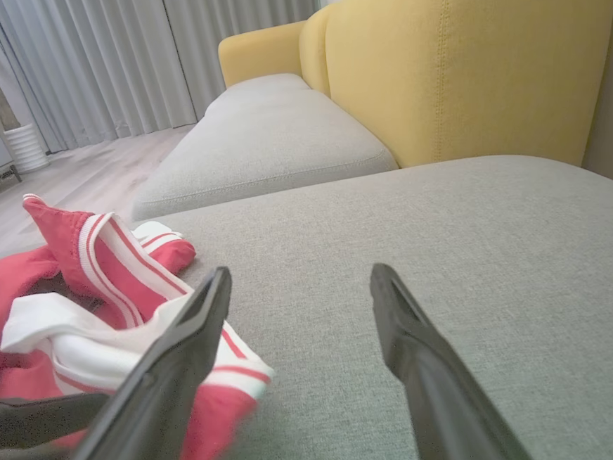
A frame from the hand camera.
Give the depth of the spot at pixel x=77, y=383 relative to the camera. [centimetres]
The depth is 15 cm.
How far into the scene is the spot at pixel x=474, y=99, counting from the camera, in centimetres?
It's about 58 cm away.
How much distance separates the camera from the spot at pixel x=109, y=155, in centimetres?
It's 295 cm away.
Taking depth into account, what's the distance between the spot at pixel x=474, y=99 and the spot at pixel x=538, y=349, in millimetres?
Just about 490 mm.
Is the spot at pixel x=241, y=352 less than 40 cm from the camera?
yes
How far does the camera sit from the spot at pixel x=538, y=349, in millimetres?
Roughly 200 mm.
